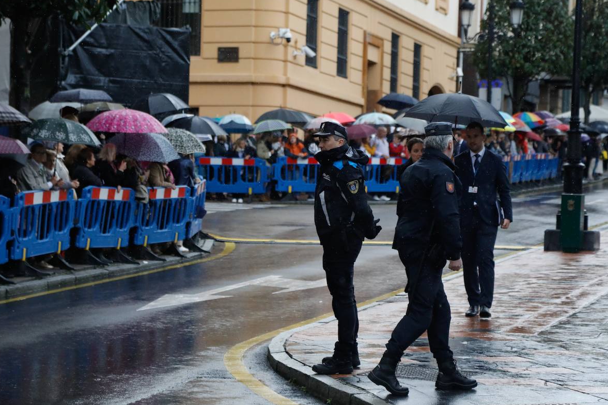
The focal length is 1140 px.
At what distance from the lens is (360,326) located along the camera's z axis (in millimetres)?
10606

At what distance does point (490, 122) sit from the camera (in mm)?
11671

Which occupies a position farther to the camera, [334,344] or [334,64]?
[334,64]

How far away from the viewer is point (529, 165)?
35839 millimetres

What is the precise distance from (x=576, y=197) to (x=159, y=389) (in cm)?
1059

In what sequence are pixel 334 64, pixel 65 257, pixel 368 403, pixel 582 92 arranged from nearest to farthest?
pixel 368 403 < pixel 65 257 < pixel 334 64 < pixel 582 92

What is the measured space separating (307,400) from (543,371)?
1.82 meters

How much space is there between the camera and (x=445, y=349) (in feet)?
26.0

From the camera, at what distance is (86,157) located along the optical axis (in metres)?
15.4

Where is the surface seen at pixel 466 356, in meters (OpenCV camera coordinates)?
(1.29, 1.22, 9.10)

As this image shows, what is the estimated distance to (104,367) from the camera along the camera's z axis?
8861 millimetres

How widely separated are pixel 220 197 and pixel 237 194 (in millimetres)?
454

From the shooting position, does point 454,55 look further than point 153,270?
Yes

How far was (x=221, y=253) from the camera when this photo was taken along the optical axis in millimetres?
17333

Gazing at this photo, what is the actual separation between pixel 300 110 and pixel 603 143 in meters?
21.2

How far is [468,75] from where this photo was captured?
5073 centimetres

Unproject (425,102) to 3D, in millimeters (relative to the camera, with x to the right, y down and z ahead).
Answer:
(1280, -1057, 12083)

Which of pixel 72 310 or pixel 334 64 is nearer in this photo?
pixel 72 310

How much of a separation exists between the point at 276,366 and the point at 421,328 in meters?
1.56

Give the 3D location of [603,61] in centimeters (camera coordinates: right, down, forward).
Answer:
(1373, -650, 5268)

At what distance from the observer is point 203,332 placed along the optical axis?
34.8ft

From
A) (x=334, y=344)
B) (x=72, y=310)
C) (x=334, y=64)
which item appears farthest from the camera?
(x=334, y=64)

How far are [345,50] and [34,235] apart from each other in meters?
22.9
